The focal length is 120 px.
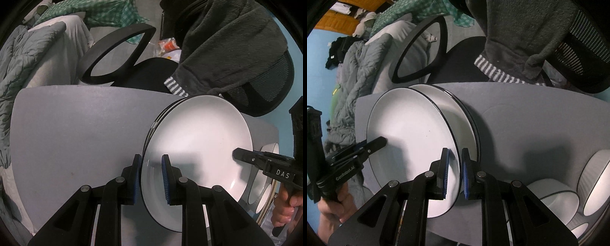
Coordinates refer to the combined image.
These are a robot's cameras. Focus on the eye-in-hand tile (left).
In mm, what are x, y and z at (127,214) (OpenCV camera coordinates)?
(-40, 148, 154)

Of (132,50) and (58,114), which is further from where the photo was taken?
(132,50)

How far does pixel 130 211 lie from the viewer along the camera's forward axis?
6.13 inches

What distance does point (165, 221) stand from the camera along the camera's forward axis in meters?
0.098

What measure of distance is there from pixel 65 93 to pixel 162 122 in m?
0.161

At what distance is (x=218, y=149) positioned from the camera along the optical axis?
147mm

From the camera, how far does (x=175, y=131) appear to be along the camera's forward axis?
0.126 meters

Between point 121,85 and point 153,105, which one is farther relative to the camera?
point 121,85

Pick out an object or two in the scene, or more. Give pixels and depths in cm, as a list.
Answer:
- plate (198, 144): 14.0 cm
- worktop (75, 129): 14.7 cm

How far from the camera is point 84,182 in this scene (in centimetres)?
14.4

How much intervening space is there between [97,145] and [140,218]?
147mm

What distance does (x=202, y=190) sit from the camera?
7.0 cm

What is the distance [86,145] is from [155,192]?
0.376 feet

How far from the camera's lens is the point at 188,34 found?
272mm

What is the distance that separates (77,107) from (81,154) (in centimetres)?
7.2

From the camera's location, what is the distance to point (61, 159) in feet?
0.451

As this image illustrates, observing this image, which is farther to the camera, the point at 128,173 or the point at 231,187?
the point at 231,187

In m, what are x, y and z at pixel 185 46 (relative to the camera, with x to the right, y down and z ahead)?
(0.120, -0.284, 0.324)
